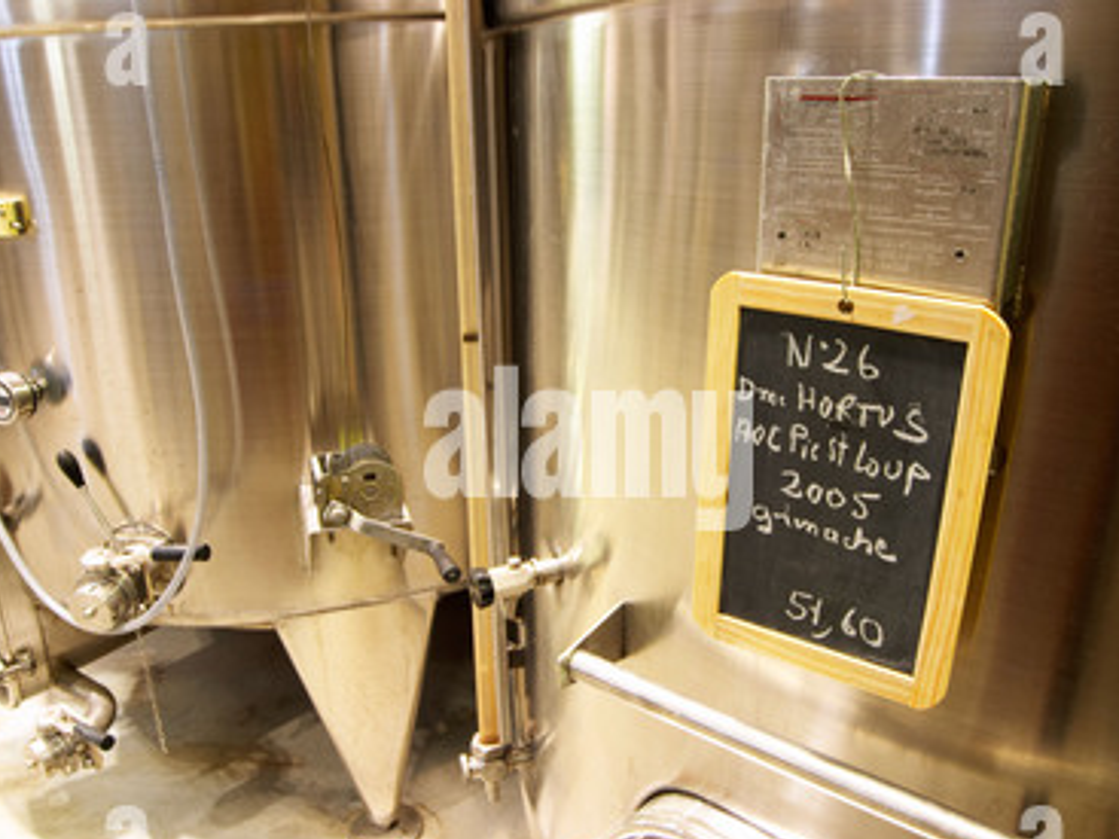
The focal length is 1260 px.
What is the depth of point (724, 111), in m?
0.843
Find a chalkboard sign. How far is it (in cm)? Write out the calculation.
Pixel: (846, 477)
Edge pixels: (846, 678), (849, 291)
Apparent size = √((849 − 846)² + (678 − 291)²) = 387 px
True size ≈ 25.6 cm
Depth = focal length × true size / apparent size = 1260 × 25.6 / 387 = 83.3 cm
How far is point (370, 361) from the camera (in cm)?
132.8
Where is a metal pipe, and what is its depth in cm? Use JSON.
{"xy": [885, 797], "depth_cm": 85.6}
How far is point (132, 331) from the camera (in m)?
1.282
